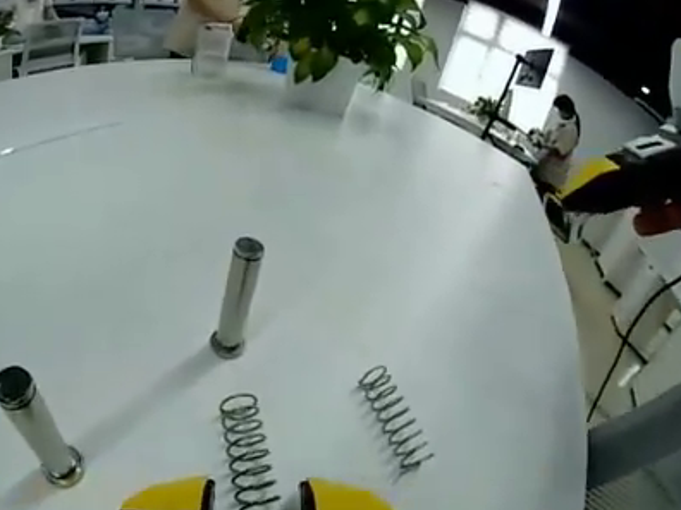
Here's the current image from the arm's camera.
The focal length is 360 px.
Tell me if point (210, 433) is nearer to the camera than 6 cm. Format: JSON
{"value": false}
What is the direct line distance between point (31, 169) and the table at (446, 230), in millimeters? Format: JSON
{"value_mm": 411}
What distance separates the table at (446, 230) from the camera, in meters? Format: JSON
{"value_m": 0.380}
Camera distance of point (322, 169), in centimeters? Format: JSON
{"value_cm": 40.0}
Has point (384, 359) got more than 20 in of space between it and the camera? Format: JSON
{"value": false}
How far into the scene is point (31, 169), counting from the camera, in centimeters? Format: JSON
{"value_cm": 23.1}
